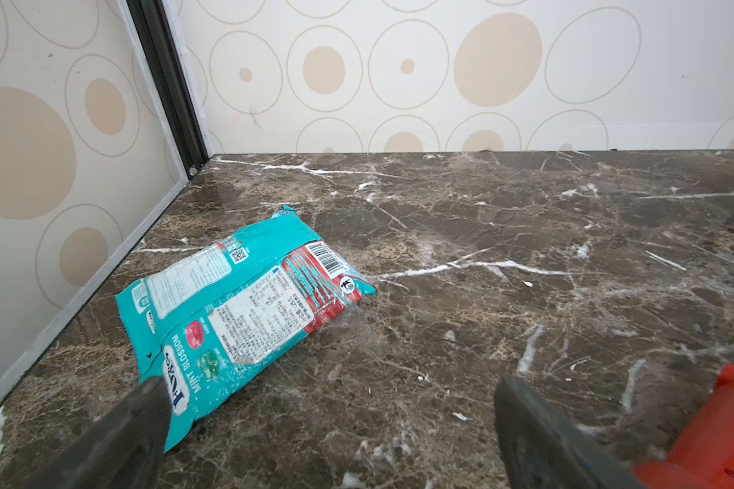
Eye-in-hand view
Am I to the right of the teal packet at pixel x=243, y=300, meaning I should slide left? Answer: yes
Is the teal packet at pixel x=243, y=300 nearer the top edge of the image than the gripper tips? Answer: yes
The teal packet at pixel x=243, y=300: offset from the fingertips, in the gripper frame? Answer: left: 63 mm, down: 73 mm and forward: 118 mm
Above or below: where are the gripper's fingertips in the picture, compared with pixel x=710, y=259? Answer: below
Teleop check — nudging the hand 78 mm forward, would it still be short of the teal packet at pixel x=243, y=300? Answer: yes
